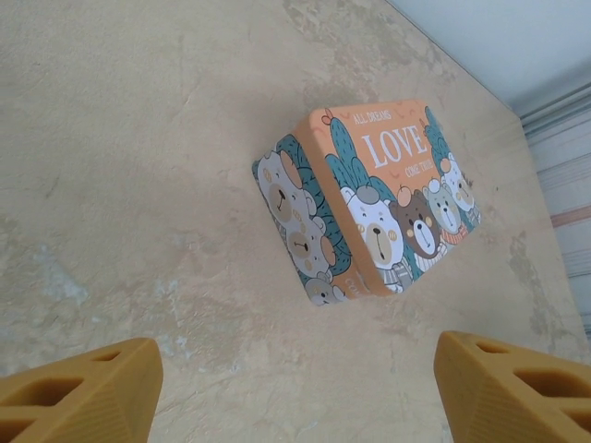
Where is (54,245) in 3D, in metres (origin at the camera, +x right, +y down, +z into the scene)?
(-0.121, 0.013, 0.183)

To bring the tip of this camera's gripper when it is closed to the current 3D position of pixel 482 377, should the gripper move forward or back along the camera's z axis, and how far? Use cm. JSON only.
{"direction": "back", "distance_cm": 2.1}

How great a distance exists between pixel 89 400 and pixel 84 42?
23.9 centimetres

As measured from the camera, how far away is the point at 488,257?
48.3cm

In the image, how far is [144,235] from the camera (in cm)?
21.3

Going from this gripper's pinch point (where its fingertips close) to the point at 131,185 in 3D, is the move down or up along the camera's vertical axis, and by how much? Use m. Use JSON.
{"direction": "up", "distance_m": 0.056}

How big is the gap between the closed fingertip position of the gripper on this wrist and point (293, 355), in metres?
0.17

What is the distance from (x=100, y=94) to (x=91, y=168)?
51 mm

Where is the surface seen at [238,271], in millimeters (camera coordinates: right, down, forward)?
(-36, 34, 244)

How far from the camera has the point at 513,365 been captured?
2.81 inches

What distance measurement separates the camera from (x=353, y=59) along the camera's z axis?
0.43 m

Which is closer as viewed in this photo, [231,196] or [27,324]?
[27,324]

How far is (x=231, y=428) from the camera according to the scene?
0.21 meters

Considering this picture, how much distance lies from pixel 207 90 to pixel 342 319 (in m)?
0.21

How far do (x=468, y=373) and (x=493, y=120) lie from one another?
2.412ft

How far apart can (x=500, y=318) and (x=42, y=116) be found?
1.657ft

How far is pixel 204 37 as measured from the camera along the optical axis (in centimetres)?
29.3

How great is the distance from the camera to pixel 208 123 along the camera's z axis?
0.879 ft

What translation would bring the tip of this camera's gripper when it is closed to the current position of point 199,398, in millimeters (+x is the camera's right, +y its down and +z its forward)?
(-54, 65, 109)

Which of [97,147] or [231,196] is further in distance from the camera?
[231,196]

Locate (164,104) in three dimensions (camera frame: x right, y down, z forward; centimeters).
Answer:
(-8.8, -8.1, 25.0)

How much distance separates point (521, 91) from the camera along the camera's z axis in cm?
85.9

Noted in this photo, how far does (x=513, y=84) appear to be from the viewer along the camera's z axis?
2.743ft

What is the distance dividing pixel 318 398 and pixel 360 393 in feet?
0.14

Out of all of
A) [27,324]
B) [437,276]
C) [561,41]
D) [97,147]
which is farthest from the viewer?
[561,41]

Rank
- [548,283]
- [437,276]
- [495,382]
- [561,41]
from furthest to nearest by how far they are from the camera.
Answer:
[561,41] → [548,283] → [437,276] → [495,382]
